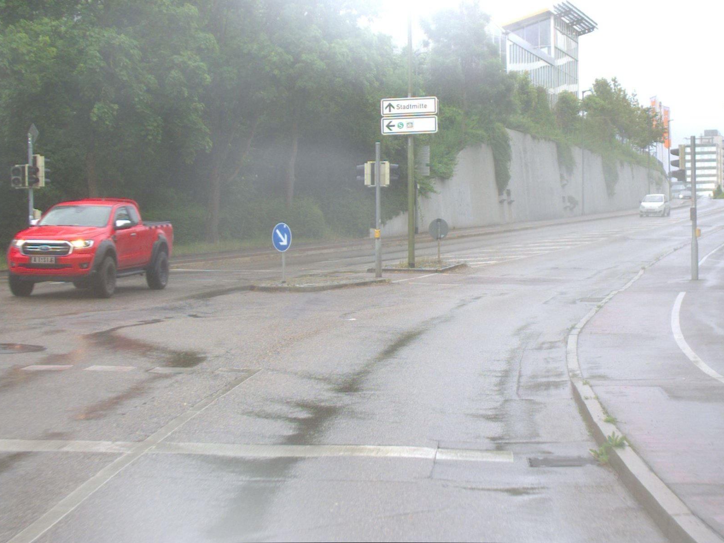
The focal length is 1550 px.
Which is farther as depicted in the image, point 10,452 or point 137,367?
point 137,367

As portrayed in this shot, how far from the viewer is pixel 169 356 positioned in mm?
18743

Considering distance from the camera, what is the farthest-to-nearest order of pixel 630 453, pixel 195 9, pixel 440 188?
1. pixel 440 188
2. pixel 195 9
3. pixel 630 453

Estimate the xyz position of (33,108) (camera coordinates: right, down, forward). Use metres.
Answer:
(-9.74, -4.80, 45.97)

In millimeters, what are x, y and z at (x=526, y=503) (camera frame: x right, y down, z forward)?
(961, 1353, 9102)

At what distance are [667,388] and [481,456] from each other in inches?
152

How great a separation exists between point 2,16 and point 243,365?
27.9 m

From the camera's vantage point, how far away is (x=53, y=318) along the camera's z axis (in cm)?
2572

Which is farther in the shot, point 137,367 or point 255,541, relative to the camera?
point 137,367

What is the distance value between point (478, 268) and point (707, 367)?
84.8 ft

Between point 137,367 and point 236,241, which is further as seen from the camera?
point 236,241

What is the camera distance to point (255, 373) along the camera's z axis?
17233 mm

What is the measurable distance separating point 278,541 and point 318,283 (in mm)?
26365

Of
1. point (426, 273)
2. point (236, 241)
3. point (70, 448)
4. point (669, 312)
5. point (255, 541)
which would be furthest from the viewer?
point (236, 241)

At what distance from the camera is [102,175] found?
4752 centimetres

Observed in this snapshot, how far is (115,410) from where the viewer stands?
13.7 m

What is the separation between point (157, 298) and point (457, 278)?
1016cm

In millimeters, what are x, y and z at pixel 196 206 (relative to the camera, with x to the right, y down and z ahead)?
(-5997, -2330, 56046)

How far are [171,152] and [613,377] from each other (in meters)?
32.5

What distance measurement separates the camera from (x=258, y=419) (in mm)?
13098

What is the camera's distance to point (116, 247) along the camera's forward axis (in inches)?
1187

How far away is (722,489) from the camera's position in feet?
29.3

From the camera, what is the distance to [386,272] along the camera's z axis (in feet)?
135
